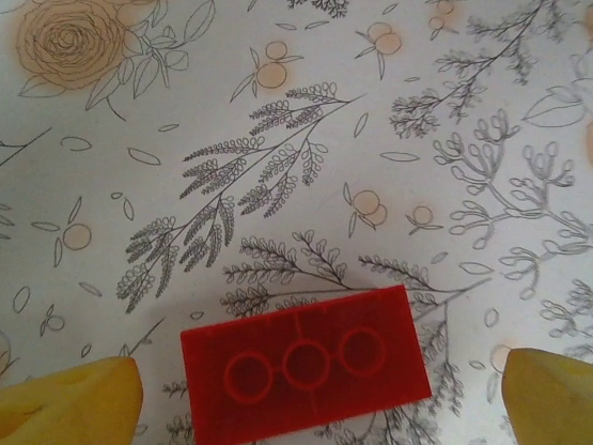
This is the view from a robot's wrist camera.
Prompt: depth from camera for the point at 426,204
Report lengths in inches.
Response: 5.8 inches or so.

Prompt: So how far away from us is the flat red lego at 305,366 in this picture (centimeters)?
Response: 11.3 centimeters.

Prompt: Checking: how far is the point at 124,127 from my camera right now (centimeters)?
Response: Depth: 15.2 centimeters.

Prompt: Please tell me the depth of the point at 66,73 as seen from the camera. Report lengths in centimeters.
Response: Somewhere near 15.7 centimeters.

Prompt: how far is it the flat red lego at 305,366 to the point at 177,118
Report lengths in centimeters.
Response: approx 9.8 centimeters

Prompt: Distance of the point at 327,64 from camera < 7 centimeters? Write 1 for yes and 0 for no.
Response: 0

